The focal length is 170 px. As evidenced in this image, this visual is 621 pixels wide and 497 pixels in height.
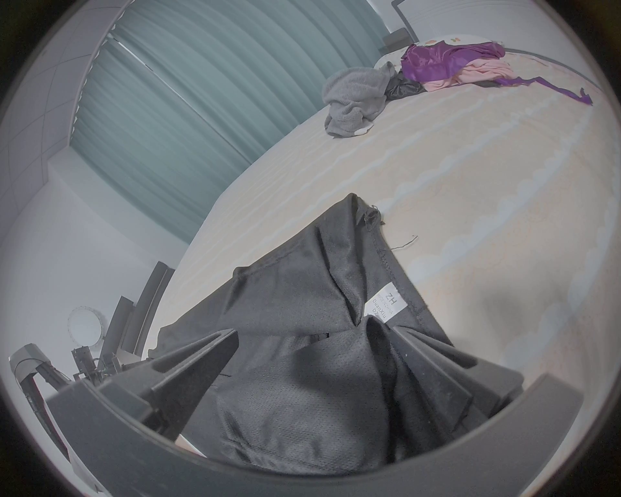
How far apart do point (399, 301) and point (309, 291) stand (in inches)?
2.64

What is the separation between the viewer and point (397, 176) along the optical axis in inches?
6.25

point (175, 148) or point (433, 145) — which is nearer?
point (433, 145)

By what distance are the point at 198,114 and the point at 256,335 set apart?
1.815 meters

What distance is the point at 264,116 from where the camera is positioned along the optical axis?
1174mm

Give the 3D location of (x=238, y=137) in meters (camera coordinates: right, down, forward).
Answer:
(-0.652, -1.011, 1.275)

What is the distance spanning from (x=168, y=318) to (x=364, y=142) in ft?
2.321

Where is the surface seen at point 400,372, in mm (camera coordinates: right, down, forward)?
(47, 64, 69)

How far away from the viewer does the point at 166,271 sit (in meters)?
1.789

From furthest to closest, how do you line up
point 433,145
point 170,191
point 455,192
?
point 170,191, point 433,145, point 455,192

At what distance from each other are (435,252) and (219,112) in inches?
69.42

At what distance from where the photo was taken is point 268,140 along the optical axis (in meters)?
1.336

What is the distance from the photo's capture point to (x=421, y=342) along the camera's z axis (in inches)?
2.52

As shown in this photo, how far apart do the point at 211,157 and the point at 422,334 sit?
6.277 feet

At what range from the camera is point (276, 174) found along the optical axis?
18.14 inches

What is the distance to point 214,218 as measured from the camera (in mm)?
770

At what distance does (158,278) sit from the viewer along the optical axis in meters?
1.667

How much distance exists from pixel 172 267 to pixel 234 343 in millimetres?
2546

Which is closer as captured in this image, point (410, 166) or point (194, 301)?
point (410, 166)

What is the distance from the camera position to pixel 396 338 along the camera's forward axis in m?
0.078

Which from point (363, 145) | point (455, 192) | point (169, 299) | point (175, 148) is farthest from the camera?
point (175, 148)

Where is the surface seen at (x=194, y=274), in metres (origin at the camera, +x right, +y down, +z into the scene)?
(-0.354, 0.079, 0.447)

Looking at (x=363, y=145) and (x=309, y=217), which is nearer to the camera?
(x=309, y=217)
